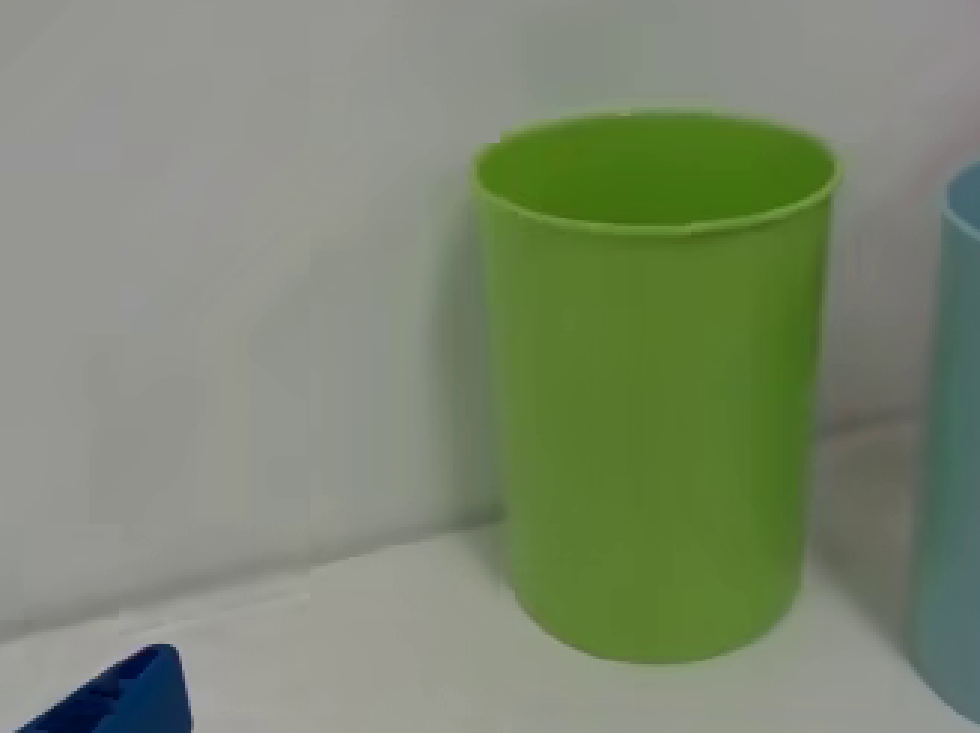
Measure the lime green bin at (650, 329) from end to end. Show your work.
Real span ≈ 26.6 cm
Endpoints: (656, 114), (656, 659)
Apparent span = 659 - 114 = 545 px
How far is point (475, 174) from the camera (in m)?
0.51
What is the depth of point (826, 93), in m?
0.63
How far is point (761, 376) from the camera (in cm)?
50.0
